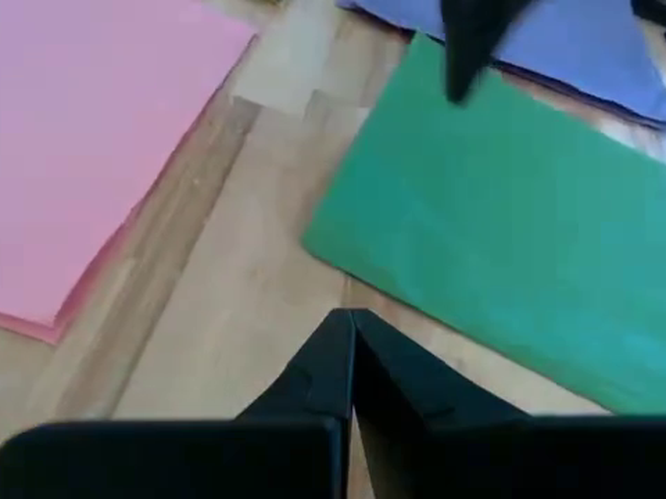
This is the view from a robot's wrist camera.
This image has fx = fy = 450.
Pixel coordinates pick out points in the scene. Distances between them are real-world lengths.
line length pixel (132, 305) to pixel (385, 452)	131 mm.
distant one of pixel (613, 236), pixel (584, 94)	Pixel (584, 94).
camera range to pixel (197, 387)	164 mm.
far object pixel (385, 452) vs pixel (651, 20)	Pixel (651, 20).
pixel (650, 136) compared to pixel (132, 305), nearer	Pixel (132, 305).
